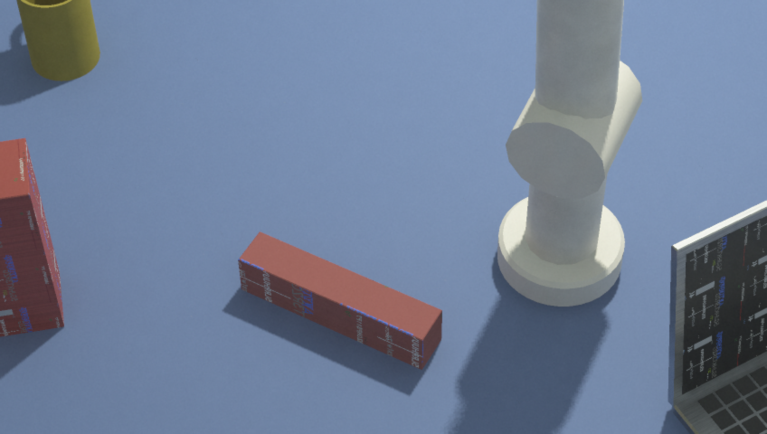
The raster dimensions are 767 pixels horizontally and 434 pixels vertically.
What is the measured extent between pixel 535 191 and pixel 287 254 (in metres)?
0.235

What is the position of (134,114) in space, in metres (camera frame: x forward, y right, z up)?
(1.737, -0.255, 0.105)

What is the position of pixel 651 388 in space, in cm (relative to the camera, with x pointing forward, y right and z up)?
(151.7, 24.0, -15.3)

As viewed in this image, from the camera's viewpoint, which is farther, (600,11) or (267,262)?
(267,262)

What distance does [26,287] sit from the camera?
4.959 feet

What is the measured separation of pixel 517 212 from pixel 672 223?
0.513 ft

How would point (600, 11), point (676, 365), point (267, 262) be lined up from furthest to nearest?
point (267, 262)
point (676, 365)
point (600, 11)

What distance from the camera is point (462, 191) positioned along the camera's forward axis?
1667 mm

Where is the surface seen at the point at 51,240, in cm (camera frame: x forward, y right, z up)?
(156.6, -30.7, -2.1)

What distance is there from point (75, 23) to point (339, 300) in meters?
0.430

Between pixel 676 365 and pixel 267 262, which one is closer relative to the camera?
pixel 676 365

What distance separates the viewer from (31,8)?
66.67 inches

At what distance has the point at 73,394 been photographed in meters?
1.518

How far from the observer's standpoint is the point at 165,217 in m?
1.649

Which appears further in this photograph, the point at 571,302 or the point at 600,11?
the point at 571,302

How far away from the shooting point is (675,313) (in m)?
1.416

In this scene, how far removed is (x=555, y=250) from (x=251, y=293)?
286mm

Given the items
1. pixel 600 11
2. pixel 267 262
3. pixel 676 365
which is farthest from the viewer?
pixel 267 262

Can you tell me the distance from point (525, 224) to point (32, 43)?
0.552m

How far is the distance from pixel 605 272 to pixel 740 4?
433mm

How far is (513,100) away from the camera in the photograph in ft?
5.723

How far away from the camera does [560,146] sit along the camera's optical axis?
1.420 m

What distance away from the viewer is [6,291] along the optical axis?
59.49 inches
